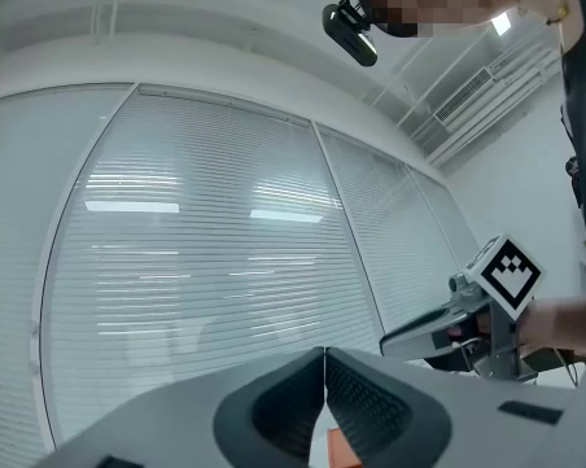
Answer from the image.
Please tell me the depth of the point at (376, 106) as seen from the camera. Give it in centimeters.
That's 223.8 cm.
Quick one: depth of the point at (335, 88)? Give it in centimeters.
The point at (335, 88) sits about 199.2 cm away.
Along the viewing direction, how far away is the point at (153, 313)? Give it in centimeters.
Roughly 45.9 cm.
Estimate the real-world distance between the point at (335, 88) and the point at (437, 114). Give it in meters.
Approximately 1.267 m.
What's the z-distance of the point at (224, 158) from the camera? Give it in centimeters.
Looks like 82.1 cm.
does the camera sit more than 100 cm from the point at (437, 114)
Yes
